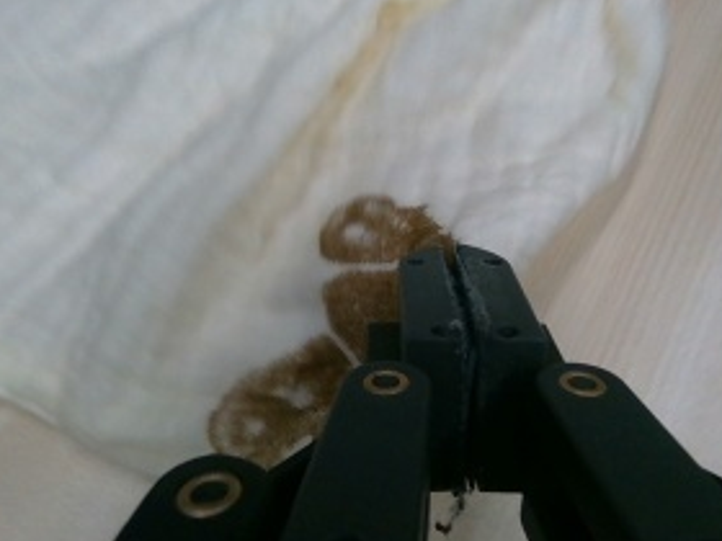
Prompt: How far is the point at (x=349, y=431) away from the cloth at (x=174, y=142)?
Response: Close to 11.1 cm.

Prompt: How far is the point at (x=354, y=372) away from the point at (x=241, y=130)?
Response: Close to 9.6 cm.

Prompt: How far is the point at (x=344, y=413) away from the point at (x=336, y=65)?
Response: Close to 11.7 cm.

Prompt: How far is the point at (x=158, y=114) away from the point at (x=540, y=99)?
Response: Close to 10.4 cm.

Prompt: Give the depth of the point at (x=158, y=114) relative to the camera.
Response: That's 15.4 cm.

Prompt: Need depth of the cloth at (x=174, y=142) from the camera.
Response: Roughly 15.0 cm.

